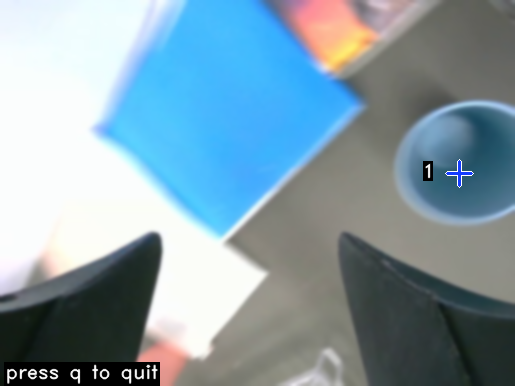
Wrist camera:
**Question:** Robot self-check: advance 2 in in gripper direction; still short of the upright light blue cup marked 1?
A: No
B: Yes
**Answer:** B

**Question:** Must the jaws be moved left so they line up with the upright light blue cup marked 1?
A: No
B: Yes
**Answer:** A

